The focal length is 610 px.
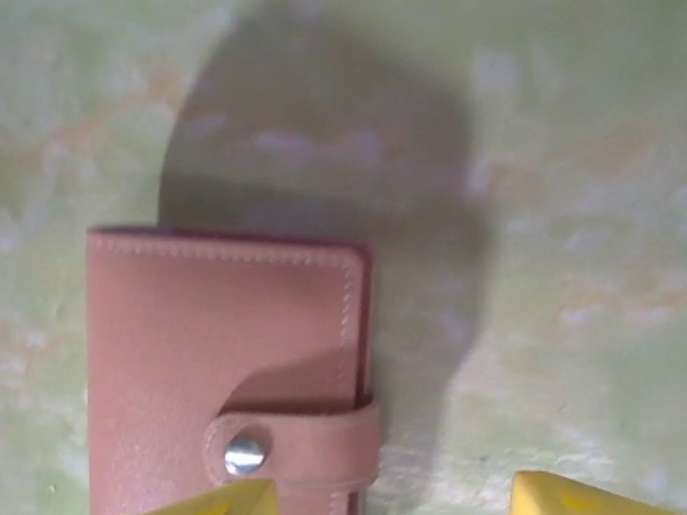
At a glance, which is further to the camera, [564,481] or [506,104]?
[506,104]

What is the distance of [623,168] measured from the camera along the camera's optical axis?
5.93 inches

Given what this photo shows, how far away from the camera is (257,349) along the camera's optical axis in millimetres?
154

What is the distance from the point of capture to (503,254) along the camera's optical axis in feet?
0.523

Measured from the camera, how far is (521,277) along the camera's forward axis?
15.9 cm

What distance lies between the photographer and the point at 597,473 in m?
0.162

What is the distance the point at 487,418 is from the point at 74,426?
0.126 m

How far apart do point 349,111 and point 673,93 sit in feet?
0.269

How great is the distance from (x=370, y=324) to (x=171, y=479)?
6.6 cm

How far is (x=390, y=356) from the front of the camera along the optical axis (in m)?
0.169

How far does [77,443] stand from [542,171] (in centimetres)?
16.1

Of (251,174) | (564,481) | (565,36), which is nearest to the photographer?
(564,481)

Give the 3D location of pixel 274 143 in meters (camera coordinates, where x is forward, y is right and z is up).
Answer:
(0.168, -0.019, 0.031)

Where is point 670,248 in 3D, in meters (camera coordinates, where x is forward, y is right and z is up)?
(0.151, 0.084, 0.002)

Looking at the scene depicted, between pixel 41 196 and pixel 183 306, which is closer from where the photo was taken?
pixel 183 306

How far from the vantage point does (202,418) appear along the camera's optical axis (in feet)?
0.517

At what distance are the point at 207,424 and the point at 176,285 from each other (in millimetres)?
37

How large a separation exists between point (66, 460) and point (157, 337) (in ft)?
0.229

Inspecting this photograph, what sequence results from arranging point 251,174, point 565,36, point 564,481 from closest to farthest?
1. point 564,481
2. point 565,36
3. point 251,174

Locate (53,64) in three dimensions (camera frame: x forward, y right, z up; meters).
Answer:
(0.179, -0.082, 0.055)

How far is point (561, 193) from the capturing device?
0.154 metres

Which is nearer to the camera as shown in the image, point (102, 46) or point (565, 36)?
point (565, 36)

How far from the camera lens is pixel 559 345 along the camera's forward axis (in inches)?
6.27
